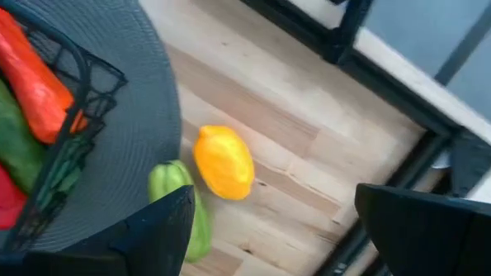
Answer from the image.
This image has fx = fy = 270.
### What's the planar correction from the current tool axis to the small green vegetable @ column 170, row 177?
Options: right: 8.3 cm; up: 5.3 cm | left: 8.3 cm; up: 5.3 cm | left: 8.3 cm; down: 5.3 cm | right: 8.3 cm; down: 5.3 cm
left: 8.3 cm; down: 5.3 cm

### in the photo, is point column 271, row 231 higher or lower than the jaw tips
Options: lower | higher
lower

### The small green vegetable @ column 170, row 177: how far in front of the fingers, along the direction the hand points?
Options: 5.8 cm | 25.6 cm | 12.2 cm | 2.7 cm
12.2 cm

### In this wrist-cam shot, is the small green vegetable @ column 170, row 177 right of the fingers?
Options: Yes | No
No

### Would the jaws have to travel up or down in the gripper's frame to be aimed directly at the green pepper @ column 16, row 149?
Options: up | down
down

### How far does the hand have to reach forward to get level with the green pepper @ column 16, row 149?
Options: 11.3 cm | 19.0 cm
11.3 cm

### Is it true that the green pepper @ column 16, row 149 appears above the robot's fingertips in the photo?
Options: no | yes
yes

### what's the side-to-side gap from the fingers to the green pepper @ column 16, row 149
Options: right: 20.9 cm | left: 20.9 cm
left: 20.9 cm

